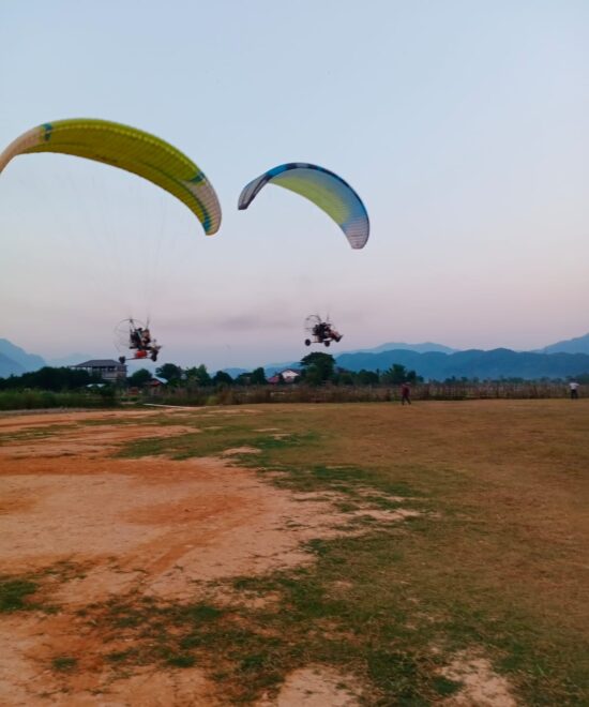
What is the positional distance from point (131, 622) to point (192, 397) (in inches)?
1476

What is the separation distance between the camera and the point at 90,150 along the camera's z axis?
1452 centimetres

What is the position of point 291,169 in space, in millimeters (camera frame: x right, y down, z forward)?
(-87, -5961, 17953)

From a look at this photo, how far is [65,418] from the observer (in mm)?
28734

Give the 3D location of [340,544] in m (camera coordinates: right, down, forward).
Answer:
(0.63, 2.64, 7.63)

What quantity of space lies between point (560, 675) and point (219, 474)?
8.99m

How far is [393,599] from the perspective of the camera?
19.2ft

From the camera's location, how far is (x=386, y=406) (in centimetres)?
2956

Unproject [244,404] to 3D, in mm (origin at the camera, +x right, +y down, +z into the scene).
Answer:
(-3432, 3506, 38125)

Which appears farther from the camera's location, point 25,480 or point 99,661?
point 25,480

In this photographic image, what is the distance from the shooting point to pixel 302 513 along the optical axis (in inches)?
362

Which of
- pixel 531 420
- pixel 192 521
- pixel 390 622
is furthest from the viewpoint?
pixel 531 420

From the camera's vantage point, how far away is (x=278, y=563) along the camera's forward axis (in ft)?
22.4

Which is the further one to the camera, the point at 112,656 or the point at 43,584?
the point at 43,584

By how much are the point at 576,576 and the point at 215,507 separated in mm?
5568

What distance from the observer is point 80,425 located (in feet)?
79.5

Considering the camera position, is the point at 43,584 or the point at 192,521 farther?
the point at 192,521

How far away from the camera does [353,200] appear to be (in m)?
19.8

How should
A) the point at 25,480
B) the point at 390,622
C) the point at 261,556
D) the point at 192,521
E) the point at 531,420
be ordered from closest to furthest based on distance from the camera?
the point at 390,622 < the point at 261,556 < the point at 192,521 < the point at 25,480 < the point at 531,420

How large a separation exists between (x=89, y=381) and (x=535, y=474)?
7341cm

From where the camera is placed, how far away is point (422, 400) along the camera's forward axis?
36.5m

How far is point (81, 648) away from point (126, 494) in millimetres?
6070

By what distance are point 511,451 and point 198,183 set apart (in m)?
11.6
